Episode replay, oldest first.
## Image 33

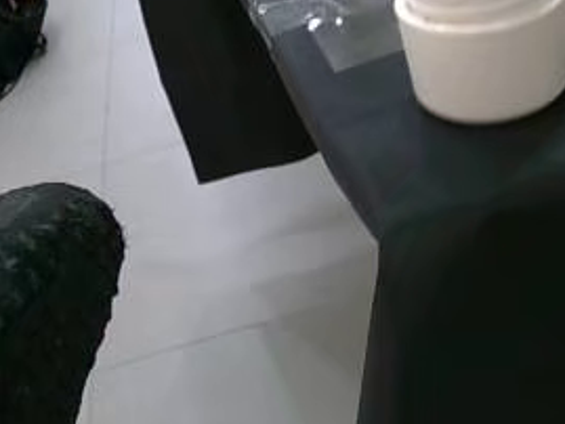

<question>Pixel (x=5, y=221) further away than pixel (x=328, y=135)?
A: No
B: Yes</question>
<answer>A: No</answer>
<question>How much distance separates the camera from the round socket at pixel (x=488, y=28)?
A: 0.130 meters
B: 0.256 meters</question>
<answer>B: 0.256 meters</answer>
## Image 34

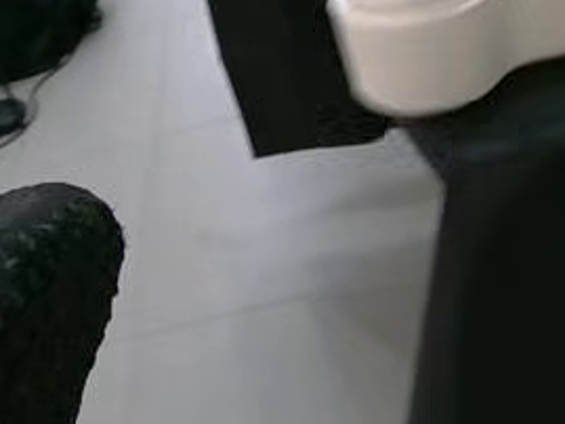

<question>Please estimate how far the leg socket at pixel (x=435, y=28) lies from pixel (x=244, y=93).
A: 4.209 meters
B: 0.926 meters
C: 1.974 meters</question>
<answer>B: 0.926 meters</answer>
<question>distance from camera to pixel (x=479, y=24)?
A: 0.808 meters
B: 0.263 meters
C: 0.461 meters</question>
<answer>B: 0.263 meters</answer>
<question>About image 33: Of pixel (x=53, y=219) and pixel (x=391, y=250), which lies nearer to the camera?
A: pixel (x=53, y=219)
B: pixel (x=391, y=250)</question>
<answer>A: pixel (x=53, y=219)</answer>
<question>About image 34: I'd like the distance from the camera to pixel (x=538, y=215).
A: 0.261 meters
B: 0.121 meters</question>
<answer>A: 0.261 meters</answer>
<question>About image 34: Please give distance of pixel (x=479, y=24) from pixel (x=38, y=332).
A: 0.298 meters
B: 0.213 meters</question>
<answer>B: 0.213 meters</answer>
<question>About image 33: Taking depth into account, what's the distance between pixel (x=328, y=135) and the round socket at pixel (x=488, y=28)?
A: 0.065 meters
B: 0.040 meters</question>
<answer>A: 0.065 meters</answer>
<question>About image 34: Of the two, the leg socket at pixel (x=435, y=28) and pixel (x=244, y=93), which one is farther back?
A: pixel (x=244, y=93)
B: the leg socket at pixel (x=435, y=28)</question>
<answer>A: pixel (x=244, y=93)</answer>
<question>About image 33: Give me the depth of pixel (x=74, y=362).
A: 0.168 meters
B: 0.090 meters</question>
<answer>B: 0.090 meters</answer>
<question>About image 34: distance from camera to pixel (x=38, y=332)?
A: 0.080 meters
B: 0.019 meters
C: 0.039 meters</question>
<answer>A: 0.080 meters</answer>
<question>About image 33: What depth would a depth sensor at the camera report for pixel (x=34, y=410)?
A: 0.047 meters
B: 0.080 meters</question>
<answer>B: 0.080 meters</answer>
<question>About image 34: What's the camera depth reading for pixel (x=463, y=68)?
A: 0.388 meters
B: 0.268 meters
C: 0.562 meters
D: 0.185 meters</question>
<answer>B: 0.268 meters</answer>
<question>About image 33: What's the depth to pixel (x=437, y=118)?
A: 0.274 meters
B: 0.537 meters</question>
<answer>A: 0.274 meters</answer>
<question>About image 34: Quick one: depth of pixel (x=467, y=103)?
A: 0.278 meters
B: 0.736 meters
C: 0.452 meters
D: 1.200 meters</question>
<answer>A: 0.278 meters</answer>
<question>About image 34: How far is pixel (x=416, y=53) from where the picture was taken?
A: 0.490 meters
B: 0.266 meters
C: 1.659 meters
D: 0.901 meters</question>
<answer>B: 0.266 meters</answer>
